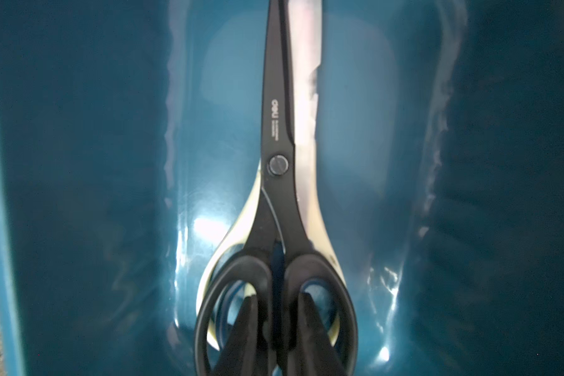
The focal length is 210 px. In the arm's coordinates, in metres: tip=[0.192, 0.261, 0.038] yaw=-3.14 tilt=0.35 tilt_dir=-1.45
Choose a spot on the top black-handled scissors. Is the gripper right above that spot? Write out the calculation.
Top black-handled scissors: at (262, 346)
Where the gripper would land: (272, 308)
Error right in the image: about -0.003 m
Error up in the image: about -0.006 m
Image right, in the arm's axes = (cos(yaw), sin(yaw)) = (cos(-3.14), sin(-3.14)) = (-1.000, -0.002)
Image up, in the arm's axes = (-sin(yaw), cos(yaw)) = (0.002, -1.000)
Move = error right * image right + error up * image up = -0.003 * (-1.000, -0.002) + (-0.006) * (0.002, -1.000) = (0.003, 0.006) m
Target = tip + move = (0.192, 0.261) + (0.003, 0.006) = (0.195, 0.267) m
Length of the move = sqrt(0.003^2 + 0.006^2) = 0.007 m
Lined up (within 0.02 m)? 0.007 < 0.02, so yes
